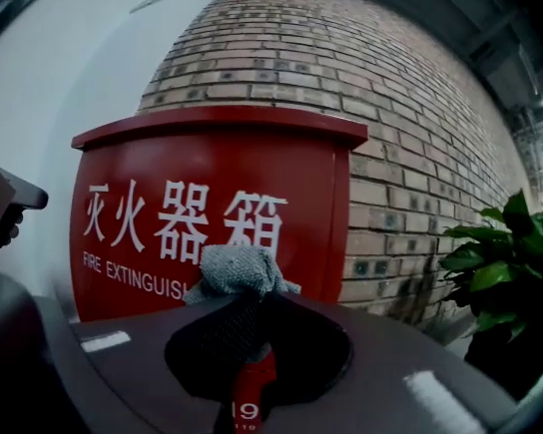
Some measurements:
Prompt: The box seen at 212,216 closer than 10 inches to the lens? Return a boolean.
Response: True

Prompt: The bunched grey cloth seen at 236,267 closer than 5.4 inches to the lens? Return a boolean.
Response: True

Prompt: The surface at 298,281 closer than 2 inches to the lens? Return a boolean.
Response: False

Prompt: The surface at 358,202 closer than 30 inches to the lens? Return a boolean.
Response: True

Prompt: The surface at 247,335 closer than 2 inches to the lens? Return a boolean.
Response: False

